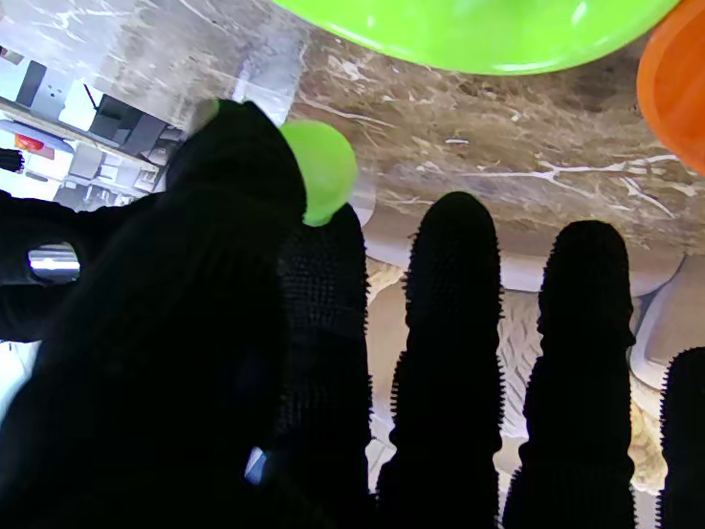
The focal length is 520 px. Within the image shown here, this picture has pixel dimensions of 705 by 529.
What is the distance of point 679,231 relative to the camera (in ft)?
1.282

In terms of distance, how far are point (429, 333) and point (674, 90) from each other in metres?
0.105

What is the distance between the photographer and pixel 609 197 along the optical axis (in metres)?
0.381

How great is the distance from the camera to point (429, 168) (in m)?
0.490

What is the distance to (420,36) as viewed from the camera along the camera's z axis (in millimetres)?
176

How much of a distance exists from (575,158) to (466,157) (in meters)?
0.101

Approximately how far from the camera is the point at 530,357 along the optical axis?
1.643 feet

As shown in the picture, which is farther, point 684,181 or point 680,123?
point 684,181

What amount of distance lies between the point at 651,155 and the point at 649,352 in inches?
7.71

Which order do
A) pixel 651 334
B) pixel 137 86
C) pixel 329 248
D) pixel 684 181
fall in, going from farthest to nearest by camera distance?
pixel 137 86, pixel 651 334, pixel 684 181, pixel 329 248

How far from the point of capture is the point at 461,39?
0.168 metres

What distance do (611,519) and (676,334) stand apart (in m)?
0.378

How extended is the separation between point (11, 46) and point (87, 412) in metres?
0.741

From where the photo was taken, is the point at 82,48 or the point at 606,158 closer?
the point at 606,158

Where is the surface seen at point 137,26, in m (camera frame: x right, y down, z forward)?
(-0.157, -0.174, 0.415)

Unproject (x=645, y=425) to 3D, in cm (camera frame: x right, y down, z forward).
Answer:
(23.4, 12.8, 38.7)

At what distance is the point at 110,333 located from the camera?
0.058 meters

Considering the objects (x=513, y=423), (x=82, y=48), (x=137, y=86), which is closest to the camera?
(x=513, y=423)

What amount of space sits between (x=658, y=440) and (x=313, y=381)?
1.245 ft

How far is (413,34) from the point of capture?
176 millimetres

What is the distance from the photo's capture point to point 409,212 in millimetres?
753

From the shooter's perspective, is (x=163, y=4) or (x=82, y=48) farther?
(x=82, y=48)

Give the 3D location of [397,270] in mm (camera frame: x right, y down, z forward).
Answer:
(66, 9, 733)
